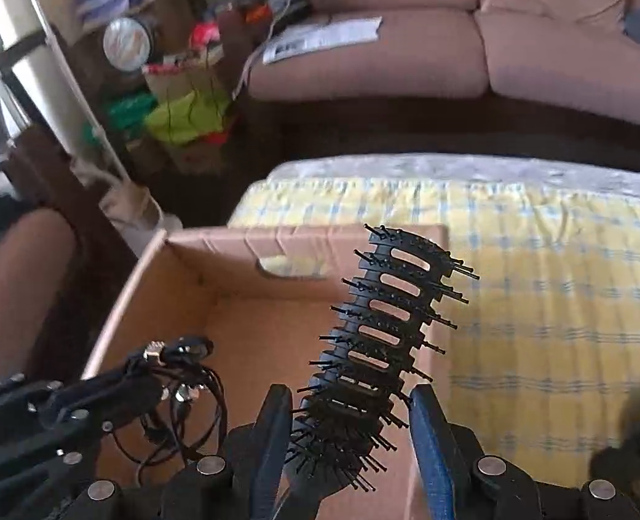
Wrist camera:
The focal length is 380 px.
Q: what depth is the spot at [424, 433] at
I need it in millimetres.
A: I'd say 91 mm.
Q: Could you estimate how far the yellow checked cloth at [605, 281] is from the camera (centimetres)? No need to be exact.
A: Estimated at 27 cm.
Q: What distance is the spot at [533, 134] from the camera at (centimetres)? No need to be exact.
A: Somewhere near 80 cm.
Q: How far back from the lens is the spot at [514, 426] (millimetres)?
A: It's roughly 218 mm from the lens.
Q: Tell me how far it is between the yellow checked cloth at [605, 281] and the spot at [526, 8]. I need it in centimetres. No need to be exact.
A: I get 110 cm.
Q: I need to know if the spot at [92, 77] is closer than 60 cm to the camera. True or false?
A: False
